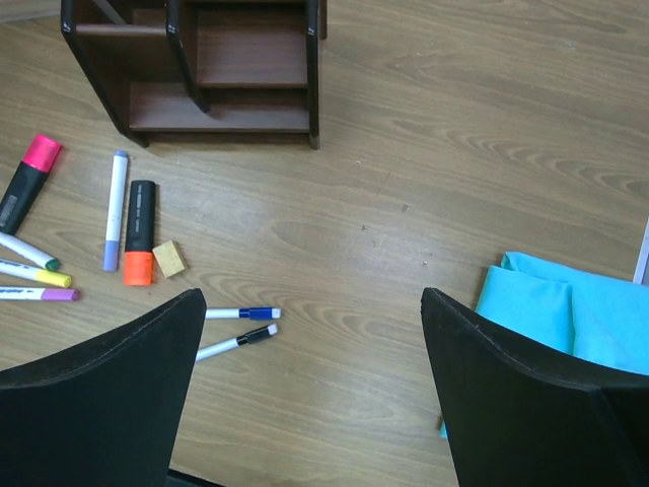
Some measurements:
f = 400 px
Q1. Relative to the tan cube at column 167, row 254, is steering to the right a move toward or away from it?
A1. away from

Q2. If you were aiming the camera, would you swing it right or left to put the tan cube at column 167, row 254 dead centre?
A2. left

